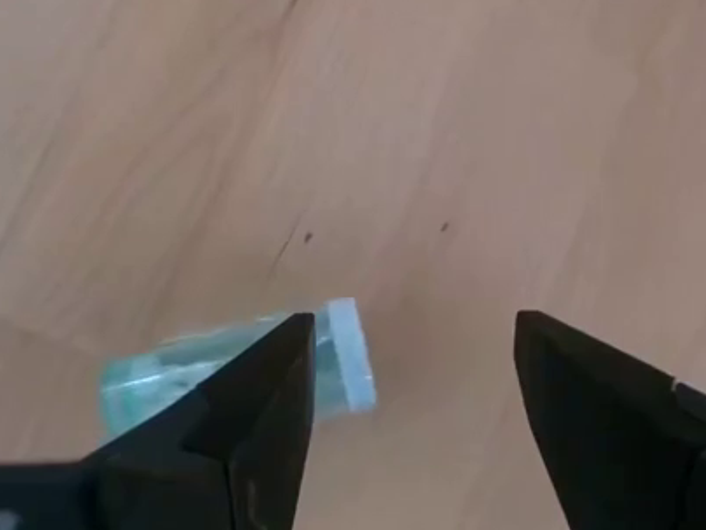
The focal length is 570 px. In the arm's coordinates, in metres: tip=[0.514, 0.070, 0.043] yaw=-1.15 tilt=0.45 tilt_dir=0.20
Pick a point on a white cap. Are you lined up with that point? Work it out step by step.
White cap: at (352, 357)
Going straight down, the gripper lands at: (394, 326)
Offset right in the picture ≈ -0.012 m
Offset up in the picture ≈ -0.008 m
Picture right, in the arm's axes = (cos(yaw), sin(yaw)) = (cos(-1.15), sin(-1.15)) = (0.408, -0.913)
Picture up, in the arm's axes = (-sin(yaw), cos(yaw)) = (0.913, 0.408)
Move = offset right · picture right + offset up · picture up = -0.012 · (0.408, -0.913) + (-0.008) · (0.913, 0.408) = (-0.012, 0.008) m
Target = tip + move = (0.514, 0.070) + (-0.012, 0.008) = (0.502, 0.078) m
Distance to move = √((-0.012)² + 0.008²) = 0.014 m
Lined up (within 0.02 m)? 0.014 < 0.02, so yes
